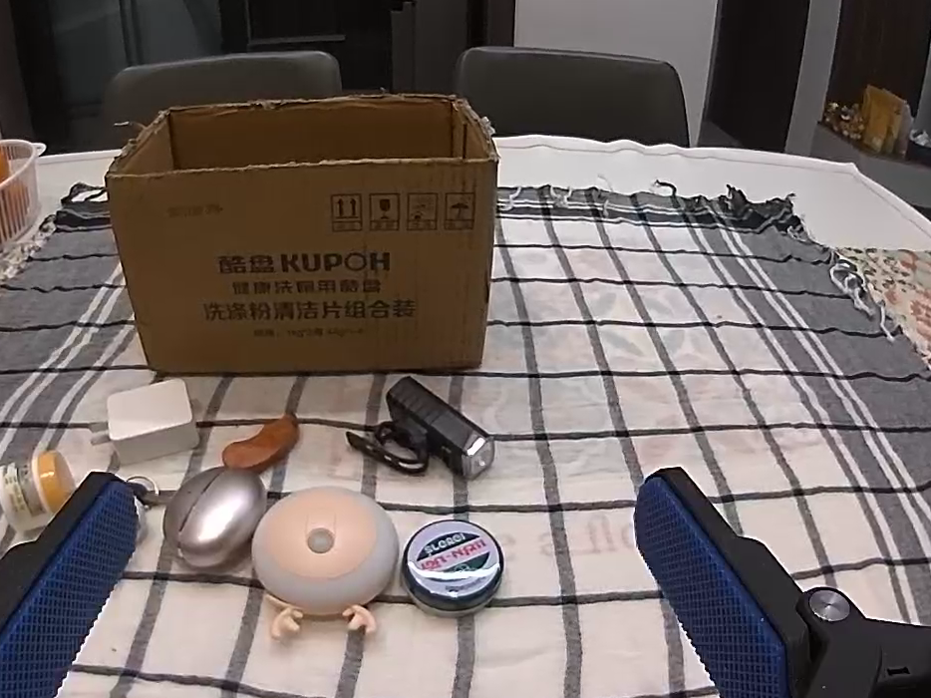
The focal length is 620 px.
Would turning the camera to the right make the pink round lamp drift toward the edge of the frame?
Yes.
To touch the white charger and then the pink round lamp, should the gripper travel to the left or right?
Right.
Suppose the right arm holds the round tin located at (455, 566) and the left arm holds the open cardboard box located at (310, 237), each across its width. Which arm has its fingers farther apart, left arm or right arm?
Left arm.
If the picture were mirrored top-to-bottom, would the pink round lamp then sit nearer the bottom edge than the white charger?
No.
